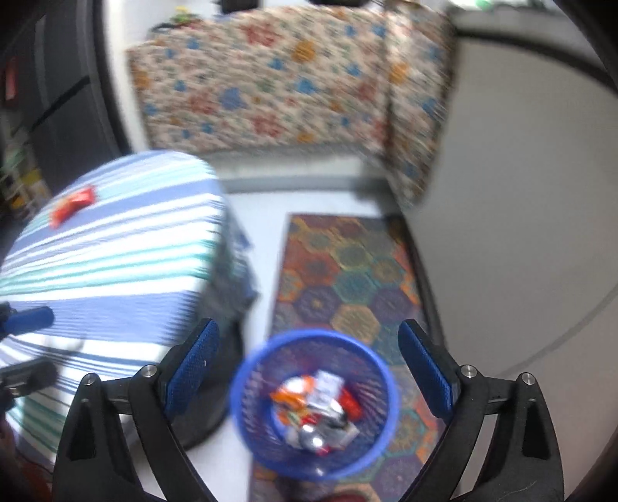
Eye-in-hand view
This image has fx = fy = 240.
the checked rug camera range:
not in view
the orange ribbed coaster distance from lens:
no orange ribbed coaster in view
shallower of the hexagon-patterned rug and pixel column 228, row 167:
the hexagon-patterned rug
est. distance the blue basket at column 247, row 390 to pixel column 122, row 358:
256 mm
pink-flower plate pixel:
not visible
